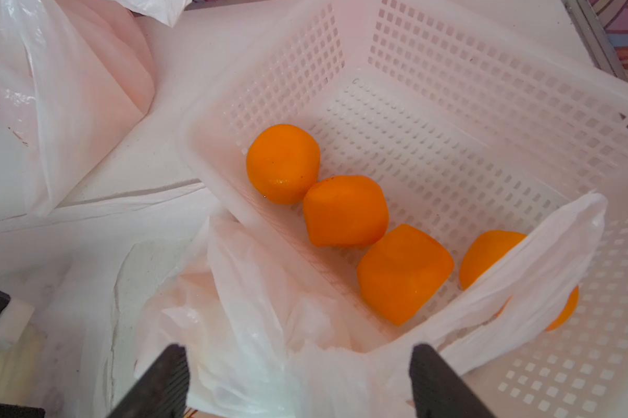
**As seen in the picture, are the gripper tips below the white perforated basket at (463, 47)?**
yes

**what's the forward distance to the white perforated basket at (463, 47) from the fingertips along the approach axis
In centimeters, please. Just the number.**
28.4

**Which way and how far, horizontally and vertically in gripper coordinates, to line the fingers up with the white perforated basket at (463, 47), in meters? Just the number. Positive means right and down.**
0.156, -0.033

